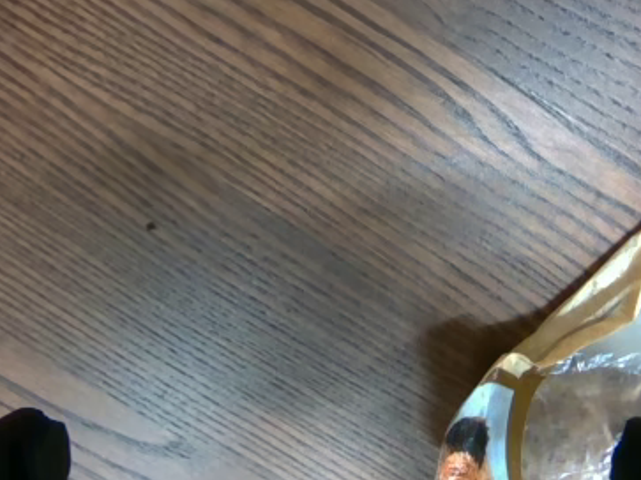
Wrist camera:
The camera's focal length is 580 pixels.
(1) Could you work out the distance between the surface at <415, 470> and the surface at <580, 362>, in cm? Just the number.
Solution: 7.4
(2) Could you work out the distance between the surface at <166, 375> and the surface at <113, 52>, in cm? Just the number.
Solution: 11.1
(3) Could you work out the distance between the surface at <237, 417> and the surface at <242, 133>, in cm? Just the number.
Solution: 10.1
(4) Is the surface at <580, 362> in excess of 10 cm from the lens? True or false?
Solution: True.
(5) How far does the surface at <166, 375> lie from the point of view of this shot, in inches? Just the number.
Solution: 8.1
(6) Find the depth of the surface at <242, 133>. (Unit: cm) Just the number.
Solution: 18.5
